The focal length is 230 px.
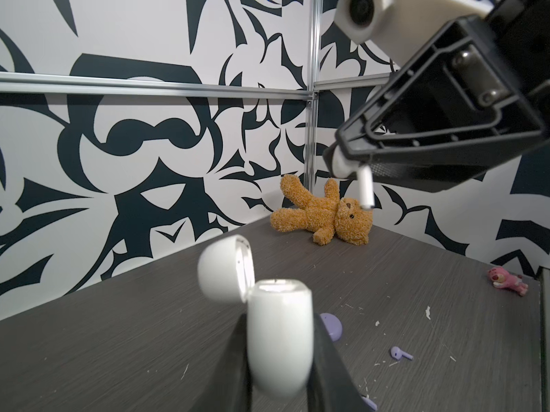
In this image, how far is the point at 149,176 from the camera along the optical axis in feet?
1.99

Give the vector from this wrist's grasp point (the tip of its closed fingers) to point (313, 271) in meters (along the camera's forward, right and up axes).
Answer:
(0.476, 0.096, -0.102)

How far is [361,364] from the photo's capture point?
36.5 cm

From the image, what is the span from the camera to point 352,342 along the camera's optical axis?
399 millimetres

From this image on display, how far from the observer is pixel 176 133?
624 mm

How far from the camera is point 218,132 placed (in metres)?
0.71

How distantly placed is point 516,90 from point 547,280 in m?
0.70

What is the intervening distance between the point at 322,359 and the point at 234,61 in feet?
2.52

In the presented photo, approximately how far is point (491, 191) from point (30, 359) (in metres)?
1.02

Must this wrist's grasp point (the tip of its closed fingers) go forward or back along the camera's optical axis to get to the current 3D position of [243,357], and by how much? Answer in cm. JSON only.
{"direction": "back", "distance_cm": 2.9}

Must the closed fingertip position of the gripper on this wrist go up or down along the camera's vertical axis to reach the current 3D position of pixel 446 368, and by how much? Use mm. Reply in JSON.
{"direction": "down", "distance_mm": 184}

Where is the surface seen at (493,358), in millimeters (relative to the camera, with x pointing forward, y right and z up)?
(367, 344, -225)

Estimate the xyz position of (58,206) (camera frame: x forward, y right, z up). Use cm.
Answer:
(50.0, -46.5, 0.0)

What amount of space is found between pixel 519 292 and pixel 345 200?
409 millimetres

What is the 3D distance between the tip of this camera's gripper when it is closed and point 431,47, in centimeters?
14.0

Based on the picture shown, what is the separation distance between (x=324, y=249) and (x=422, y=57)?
58.4 cm

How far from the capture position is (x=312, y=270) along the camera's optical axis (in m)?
0.57

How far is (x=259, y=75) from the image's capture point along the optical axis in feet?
2.45

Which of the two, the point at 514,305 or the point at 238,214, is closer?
the point at 514,305

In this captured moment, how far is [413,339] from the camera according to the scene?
0.40m

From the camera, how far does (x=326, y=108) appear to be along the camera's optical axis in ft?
2.98

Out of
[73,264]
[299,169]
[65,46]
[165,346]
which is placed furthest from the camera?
[299,169]

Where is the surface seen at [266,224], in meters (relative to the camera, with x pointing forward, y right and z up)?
(0.806, -0.027, -0.057)

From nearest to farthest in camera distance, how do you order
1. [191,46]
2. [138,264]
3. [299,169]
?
[191,46] < [138,264] < [299,169]

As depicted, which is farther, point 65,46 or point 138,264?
point 138,264

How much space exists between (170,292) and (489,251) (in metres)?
0.83

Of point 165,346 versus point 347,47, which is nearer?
point 165,346
